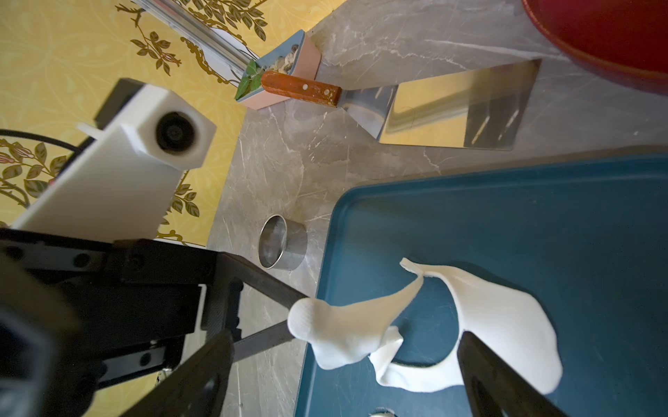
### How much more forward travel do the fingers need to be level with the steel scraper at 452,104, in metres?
0.181

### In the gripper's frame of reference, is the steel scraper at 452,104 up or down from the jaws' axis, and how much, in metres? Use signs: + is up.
0.071

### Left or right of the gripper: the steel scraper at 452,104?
right

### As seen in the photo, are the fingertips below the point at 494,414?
no

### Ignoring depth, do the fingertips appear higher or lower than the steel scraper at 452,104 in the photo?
lower

